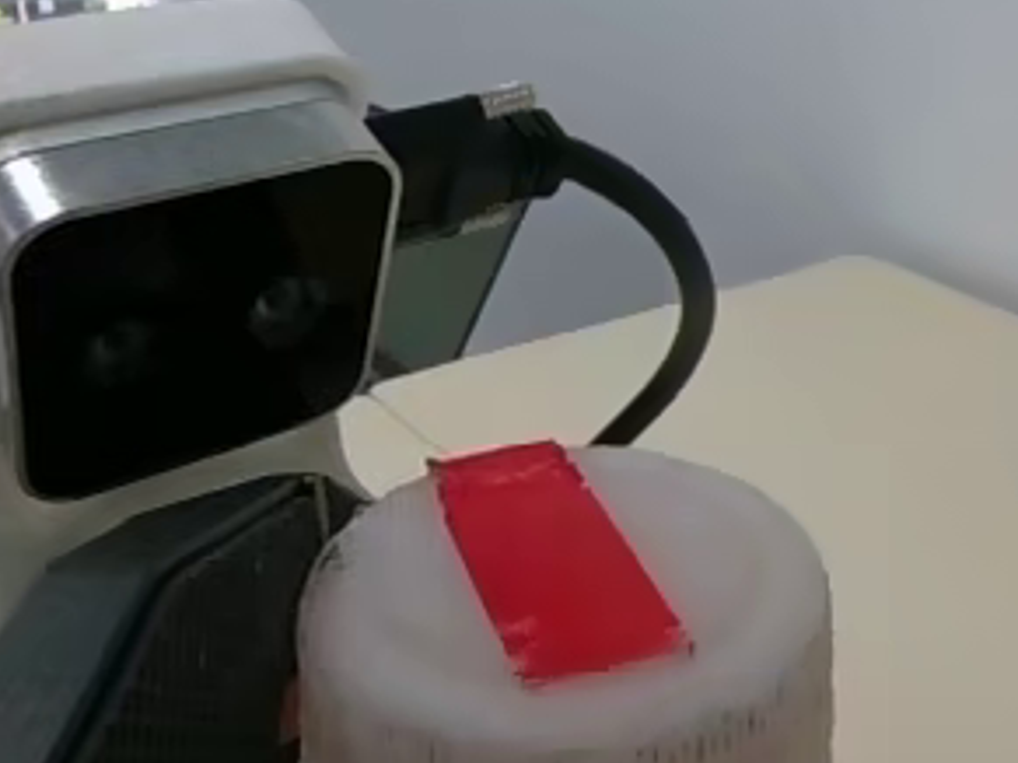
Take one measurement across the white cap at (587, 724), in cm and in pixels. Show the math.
Real span ≈ 3.5 cm
Opposite edges: (302, 724), (830, 724)
Span in pixels = 830 - 302 = 528 px
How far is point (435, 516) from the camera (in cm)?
10.5
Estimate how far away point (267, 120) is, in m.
0.131
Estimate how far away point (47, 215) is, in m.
0.117
